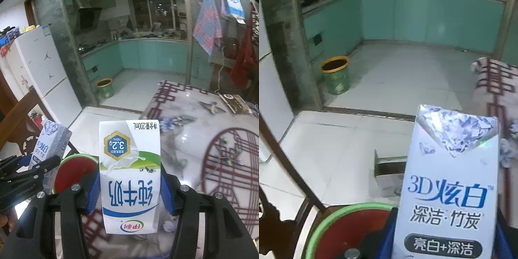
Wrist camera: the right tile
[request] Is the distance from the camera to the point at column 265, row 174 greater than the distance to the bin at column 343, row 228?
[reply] yes
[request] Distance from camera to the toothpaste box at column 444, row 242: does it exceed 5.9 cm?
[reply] yes
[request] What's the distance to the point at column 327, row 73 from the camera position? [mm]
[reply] around 1703 mm
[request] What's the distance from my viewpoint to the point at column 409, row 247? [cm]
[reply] around 8.6 cm
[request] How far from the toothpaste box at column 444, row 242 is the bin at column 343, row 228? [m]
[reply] around 0.350 m
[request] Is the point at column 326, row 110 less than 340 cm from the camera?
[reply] yes
